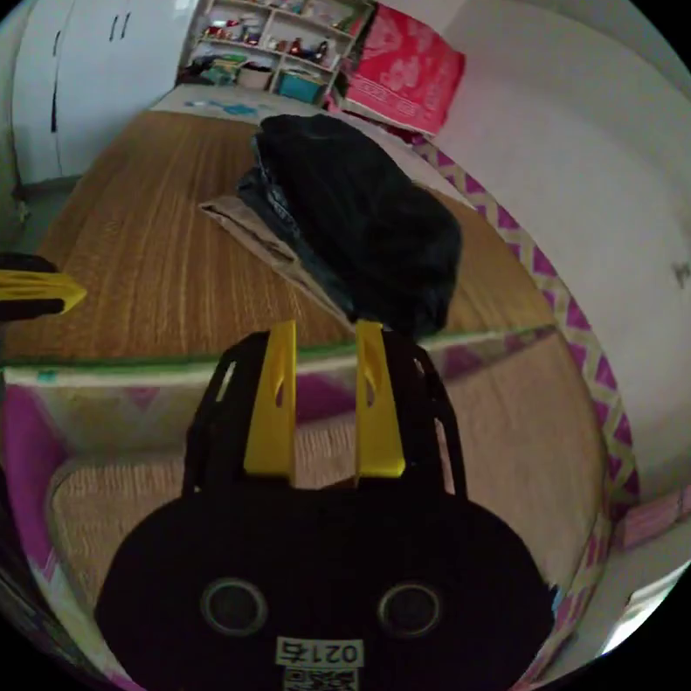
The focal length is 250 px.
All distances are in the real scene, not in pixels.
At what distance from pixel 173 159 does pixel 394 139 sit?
2054 millimetres

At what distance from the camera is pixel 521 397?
2.148ft

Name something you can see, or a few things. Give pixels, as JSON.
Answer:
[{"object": "red patterned cloth", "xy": [407, 70]}]

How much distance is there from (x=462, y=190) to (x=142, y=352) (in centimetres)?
227.2

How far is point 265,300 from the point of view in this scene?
1.237 ft

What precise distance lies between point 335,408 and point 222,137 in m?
0.92

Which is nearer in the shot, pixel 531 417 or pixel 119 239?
pixel 119 239

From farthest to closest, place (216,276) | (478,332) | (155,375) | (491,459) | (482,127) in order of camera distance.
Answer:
(482,127), (478,332), (491,459), (216,276), (155,375)

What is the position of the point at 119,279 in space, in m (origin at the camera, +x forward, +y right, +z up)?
(0.268, -0.342, 0.092)

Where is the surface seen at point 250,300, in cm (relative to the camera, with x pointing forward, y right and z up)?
(36.4, -14.9, 6.9)

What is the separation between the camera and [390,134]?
1.69 m

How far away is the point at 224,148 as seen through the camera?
556 millimetres

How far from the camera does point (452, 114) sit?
1.48 metres

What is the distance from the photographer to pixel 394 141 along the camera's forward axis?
165.8cm

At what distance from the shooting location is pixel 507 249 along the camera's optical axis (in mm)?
1428

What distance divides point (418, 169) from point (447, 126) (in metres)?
0.83

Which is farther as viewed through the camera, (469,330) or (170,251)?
(469,330)

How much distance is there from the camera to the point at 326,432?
344mm
